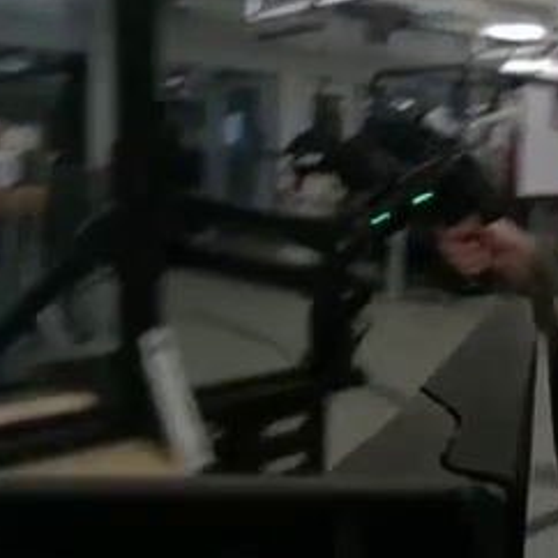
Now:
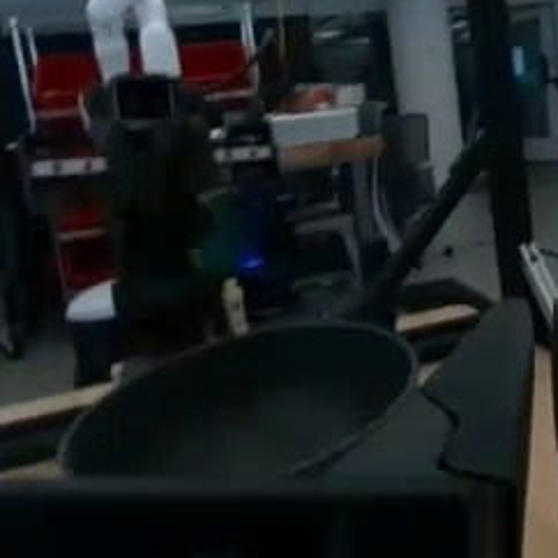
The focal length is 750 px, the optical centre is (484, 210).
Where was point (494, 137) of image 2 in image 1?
[127, 212]
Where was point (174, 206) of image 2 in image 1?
out of view
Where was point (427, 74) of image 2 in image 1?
hidden
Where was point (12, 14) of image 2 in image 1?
out of view
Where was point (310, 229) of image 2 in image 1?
out of view
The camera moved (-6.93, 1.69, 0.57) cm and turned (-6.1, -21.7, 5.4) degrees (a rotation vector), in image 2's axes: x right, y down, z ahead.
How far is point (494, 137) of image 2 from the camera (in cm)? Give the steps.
Same point in image 1: (127, 212)
Lens distortion: small
With the camera's turn undone = (127, 212) rotated by (6.1, 21.7, -5.4) degrees = (432, 153)
Disparity in x = 432 - 494 = -62 px
Pixels from centre = 432 - 484 = -52 px
Depth = (focal length * move right - pixels from centre * move ahead) / disparity = (750 * (-6.93) - (-52) * 0.57) / (-62) = (-5197.5 - (-29.64)) / (-62) = -5167.86 / (-62) = 83.4 cm
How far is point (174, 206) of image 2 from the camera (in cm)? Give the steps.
Same point in image 1: out of view, so can't triangulate
Depth ≈ 58.0 cm
